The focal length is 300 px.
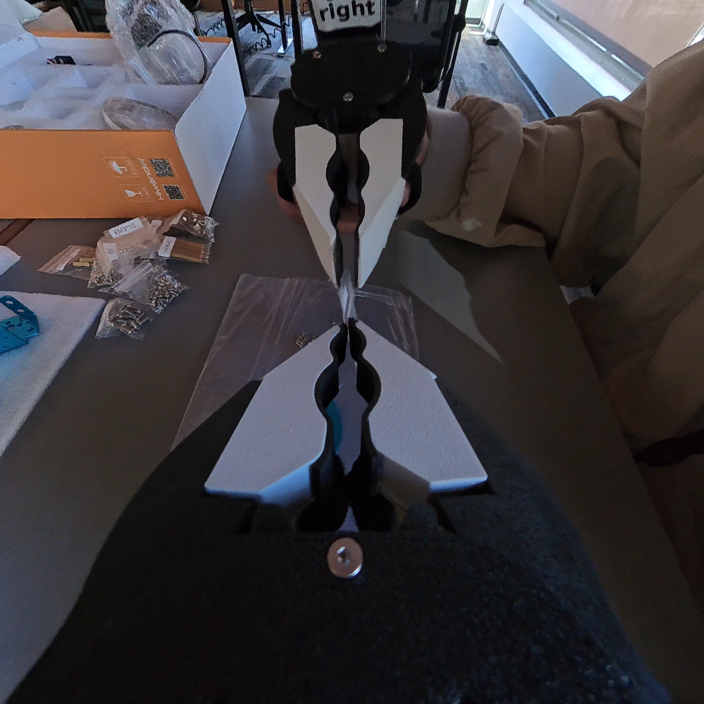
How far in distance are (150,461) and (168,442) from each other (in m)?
0.015

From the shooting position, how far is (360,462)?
8.01 inches

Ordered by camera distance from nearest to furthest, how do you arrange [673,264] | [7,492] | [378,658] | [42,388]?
[378,658]
[7,492]
[42,388]
[673,264]

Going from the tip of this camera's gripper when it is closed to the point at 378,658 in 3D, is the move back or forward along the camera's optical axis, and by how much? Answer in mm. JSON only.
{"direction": "back", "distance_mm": 113}

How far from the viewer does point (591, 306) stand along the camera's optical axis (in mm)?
332

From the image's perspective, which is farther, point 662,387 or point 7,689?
point 662,387

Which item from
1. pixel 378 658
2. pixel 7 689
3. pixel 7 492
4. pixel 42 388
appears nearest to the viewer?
pixel 378 658

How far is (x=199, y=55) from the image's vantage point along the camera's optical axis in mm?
385

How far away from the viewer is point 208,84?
1.158ft

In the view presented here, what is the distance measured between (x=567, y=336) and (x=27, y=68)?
0.754 metres

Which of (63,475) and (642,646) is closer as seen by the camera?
(642,646)

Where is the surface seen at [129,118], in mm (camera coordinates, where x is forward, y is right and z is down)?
(327, -247, -259)

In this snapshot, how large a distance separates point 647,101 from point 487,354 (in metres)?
0.238

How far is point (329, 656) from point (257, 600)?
0.50 inches

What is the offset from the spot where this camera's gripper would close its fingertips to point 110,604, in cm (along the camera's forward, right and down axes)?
(-10.5, -3.9, 5.5)

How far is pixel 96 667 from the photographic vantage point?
3.9 cm

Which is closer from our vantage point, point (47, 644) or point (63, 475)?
point (47, 644)

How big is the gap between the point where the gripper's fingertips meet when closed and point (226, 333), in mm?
152

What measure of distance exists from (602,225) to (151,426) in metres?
0.448

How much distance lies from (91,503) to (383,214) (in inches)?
9.74

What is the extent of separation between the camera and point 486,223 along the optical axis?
0.304 metres

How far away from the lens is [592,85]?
206.7 cm

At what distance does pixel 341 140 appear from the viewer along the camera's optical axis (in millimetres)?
194

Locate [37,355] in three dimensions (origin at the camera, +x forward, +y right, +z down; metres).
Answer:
(0.234, -0.249, 0.003)

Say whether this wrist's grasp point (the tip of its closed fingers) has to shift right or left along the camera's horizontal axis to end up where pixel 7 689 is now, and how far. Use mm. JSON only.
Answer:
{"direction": "left", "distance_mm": 163}

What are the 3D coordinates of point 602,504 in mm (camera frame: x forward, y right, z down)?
(197, 167, 102)

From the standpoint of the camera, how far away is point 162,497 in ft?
0.204
